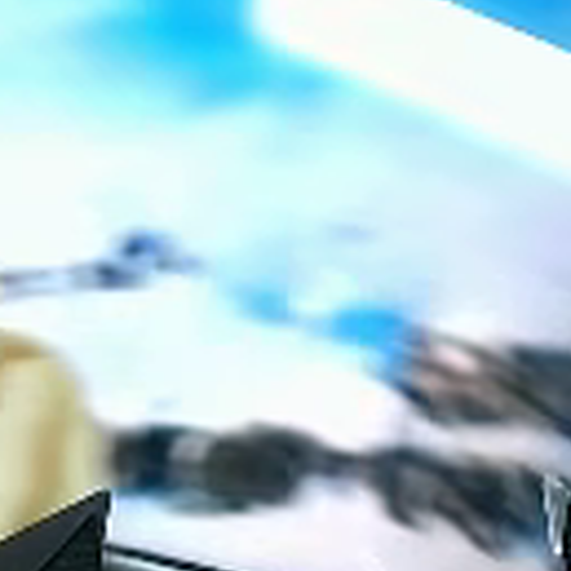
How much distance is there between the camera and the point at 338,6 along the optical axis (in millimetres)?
397

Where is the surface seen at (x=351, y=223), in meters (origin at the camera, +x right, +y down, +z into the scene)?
(0.026, -0.024, 0.413)

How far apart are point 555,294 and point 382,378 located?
3.15 inches

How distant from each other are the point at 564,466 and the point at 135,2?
0.836 ft

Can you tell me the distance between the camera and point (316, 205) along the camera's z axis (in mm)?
409

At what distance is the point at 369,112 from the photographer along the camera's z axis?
406 mm

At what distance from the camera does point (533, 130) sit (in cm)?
42.1

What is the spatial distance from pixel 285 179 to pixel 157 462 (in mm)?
121

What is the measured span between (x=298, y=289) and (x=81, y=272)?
82 millimetres

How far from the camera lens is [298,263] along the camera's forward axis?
412mm

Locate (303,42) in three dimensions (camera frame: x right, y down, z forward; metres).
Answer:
(0.007, -0.089, 0.397)

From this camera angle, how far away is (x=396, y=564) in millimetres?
437

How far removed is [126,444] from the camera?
1.354ft

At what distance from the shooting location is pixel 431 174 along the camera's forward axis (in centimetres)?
41.5

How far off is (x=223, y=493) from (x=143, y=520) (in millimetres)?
33

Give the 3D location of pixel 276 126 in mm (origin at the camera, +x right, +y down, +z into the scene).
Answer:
(-3, -59, 401)

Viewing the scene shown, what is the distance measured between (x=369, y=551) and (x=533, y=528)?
7.3 centimetres

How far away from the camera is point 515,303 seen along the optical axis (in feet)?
1.415
